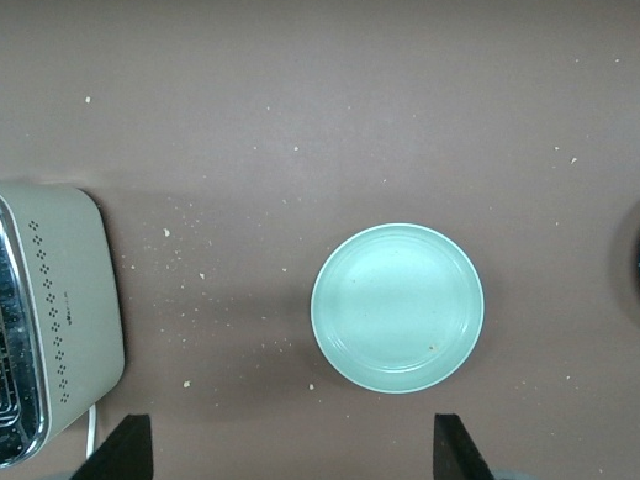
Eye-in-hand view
Question: i need the depth for the spot at pixel column 390, row 246
In centimeters, please. A rough figure will do. Just the number.
Answer: 56

Question: Give an estimate of the distance between the spot at pixel column 152, row 314 and the spot at pixel column 390, row 246. In centimeters, please. A rough figure will do. Just the number.
Answer: 29

Question: At what distance from the camera does the spot at pixel column 464, row 385 appear? In centimeters, please. A rough figure will do. Just the number.
Answer: 58

